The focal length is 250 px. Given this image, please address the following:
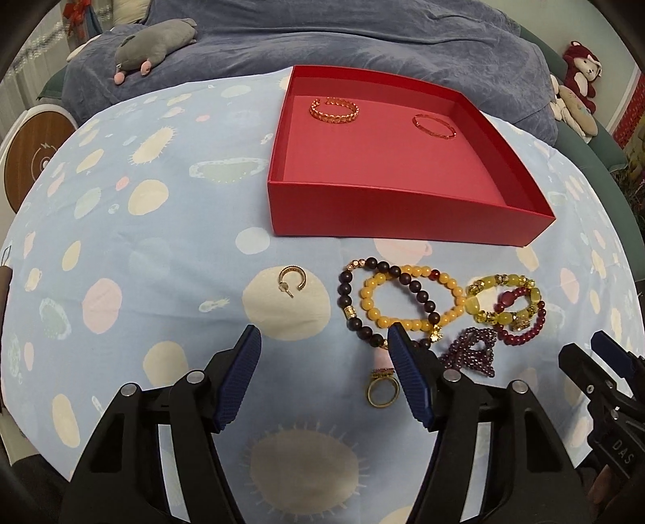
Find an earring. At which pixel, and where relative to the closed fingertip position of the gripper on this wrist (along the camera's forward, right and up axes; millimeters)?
[292,278], offset (26, -19, 24)

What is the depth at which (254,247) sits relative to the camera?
16.4 centimetres

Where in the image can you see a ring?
[381,389]

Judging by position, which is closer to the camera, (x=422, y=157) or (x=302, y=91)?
(x=422, y=157)

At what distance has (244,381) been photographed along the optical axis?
89 millimetres

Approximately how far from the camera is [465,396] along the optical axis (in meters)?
0.060

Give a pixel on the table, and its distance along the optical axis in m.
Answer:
[161,250], 0.157 m

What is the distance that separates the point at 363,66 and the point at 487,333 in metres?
0.816

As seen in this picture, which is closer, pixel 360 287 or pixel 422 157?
pixel 360 287

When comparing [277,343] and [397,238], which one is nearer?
[277,343]

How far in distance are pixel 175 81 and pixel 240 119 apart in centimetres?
68.6

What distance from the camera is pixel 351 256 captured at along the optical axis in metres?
0.167

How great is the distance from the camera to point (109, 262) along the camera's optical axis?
14.8 centimetres

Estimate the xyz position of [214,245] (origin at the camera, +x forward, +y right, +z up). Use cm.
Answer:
(16.3, -7.7, 1.2)

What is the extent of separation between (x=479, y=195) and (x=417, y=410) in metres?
0.226

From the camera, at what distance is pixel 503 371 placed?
0.131m

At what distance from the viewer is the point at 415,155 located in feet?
0.759

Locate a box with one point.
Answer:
(403, 210)

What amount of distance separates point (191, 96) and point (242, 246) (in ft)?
1.051

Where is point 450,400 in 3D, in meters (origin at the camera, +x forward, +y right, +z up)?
(0.062, 0.040, -0.044)

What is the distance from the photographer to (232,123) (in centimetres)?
24.0
